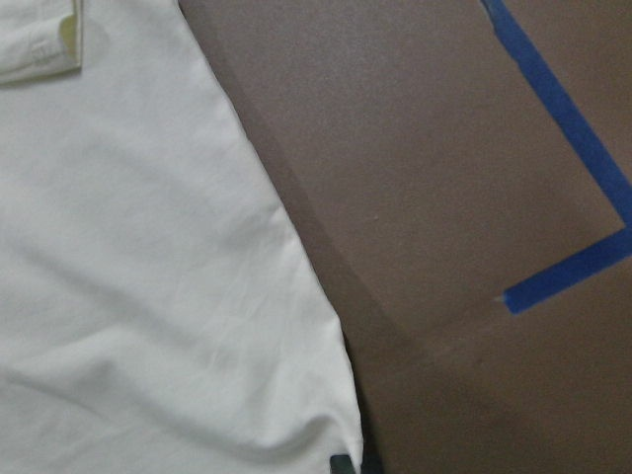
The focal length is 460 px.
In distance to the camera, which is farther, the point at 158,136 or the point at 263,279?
the point at 158,136

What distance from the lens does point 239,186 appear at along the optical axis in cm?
20.2

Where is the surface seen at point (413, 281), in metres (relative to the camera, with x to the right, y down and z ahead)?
(0.039, 0.019, 0.185)

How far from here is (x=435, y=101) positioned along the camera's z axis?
194 mm

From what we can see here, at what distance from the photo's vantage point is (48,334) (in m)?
0.21

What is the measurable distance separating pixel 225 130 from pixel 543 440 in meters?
0.18

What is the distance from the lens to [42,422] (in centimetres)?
20.4

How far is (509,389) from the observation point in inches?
6.78

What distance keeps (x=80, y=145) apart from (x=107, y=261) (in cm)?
6.1

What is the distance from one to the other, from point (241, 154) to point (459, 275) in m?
0.11

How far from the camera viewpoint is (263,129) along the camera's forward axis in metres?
0.21

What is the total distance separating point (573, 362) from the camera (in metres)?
0.17

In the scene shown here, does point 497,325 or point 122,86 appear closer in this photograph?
point 497,325

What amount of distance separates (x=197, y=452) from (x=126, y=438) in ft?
0.11

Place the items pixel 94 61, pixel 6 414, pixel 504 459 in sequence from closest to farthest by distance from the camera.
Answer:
pixel 504 459 → pixel 6 414 → pixel 94 61

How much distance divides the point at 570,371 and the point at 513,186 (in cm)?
7.3

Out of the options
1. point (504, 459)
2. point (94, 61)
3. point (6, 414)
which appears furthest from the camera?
point (94, 61)

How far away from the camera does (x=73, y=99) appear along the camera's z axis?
0.750ft

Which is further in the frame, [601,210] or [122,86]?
[122,86]

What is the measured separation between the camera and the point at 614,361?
0.17 metres

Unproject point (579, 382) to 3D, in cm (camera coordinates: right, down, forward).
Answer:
(9.6, 5.4, 16.8)

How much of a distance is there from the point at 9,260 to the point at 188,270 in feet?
0.31

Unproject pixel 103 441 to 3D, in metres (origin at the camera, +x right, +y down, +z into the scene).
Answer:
(-0.093, 0.090, 0.198)
